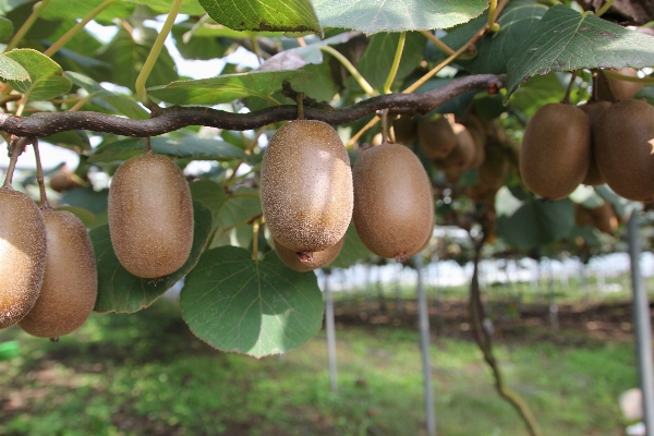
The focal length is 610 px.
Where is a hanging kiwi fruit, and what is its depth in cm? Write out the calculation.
Location: (306, 186)
Opposite edges: (304, 120), (309, 259)
Size in pixels = √((309 - 304)² + (259 - 120)²) = 139 px
Physical size ≈ 7.2 cm
Distance from the camera = focal length · physical size / size in pixels = 610 · 7.2 / 139 = 31.6 cm
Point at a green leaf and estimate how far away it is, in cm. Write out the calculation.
Location: (226, 88)
Opposite edges: (149, 95), (309, 75)
Size in pixels = √((309 - 149)² + (95 - 75)²) = 161 px
Physical size ≈ 9.0 cm
Distance from the camera = focal length · physical size / size in pixels = 610 · 9.0 / 161 = 34.1 cm
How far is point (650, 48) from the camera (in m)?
0.31
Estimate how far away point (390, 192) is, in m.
0.35
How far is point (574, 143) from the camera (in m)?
0.40
